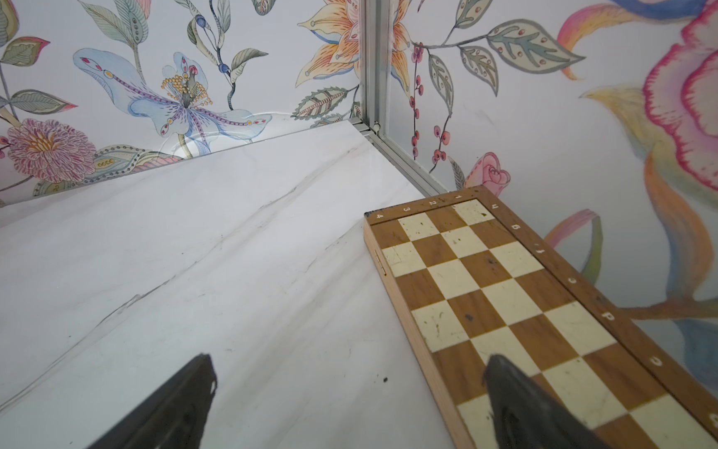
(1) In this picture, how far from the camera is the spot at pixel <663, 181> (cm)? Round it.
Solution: Approximately 20 cm.
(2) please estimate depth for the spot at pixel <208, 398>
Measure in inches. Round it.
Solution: Approximately 4 in.
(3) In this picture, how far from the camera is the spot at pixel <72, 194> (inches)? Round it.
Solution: Approximately 13 in.
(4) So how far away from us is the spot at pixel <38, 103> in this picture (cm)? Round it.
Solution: Approximately 33 cm.
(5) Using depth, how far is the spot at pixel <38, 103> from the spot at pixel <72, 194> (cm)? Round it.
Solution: Approximately 12 cm.
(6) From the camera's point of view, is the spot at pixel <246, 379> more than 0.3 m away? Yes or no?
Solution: No.
